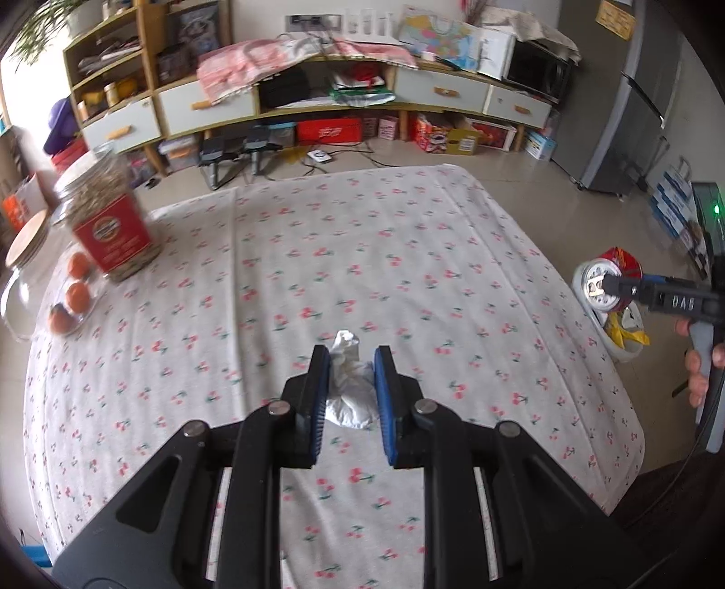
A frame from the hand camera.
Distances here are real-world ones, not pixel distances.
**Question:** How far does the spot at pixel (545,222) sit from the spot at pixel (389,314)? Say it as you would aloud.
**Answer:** one thousand twenty-four millimetres

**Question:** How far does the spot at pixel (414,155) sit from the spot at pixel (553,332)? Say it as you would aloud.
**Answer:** one thousand forty-two millimetres

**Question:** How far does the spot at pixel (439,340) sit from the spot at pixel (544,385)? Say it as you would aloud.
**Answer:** one hundred twenty-four millimetres

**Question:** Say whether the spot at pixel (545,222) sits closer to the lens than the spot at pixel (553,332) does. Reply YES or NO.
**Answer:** NO

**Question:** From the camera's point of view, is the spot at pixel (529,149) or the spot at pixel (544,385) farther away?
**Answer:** the spot at pixel (529,149)

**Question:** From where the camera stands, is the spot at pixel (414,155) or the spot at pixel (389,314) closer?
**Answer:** the spot at pixel (389,314)

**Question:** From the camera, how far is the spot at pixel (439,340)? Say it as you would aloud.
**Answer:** two hundred forty-six millimetres

